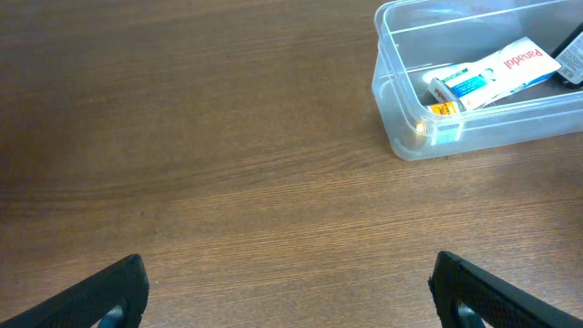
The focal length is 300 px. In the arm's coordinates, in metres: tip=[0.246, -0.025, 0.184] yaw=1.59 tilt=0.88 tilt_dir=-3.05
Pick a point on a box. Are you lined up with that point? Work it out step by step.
Box: at (438, 33)
Going straight down, the gripper lands at: (308, 287)
Gap right in the picture ~ 0.144 m
Gap up in the picture ~ 0.245 m
Picture right, in the arm's axes = (cos(yaw), sin(yaw)) = (cos(1.59), sin(1.59)) = (-0.019, 1.000)
Picture up, in the arm's axes = (-sin(yaw), cos(yaw)) = (-1.000, -0.019)
Move = gap right * picture right + gap up * picture up = 0.144 * (-0.019, 1.000) + 0.245 * (-1.000, -0.019) = (-0.248, 0.139) m
Goal = tip + move = (0.246, -0.025) + (-0.248, 0.139) = (-0.002, 0.114) m
Length of the move = sqrt((-0.248)**2 + 0.139**2) = 0.284 m
Lined up (within 0.02 m)? 0.284 >= 0.02, so no
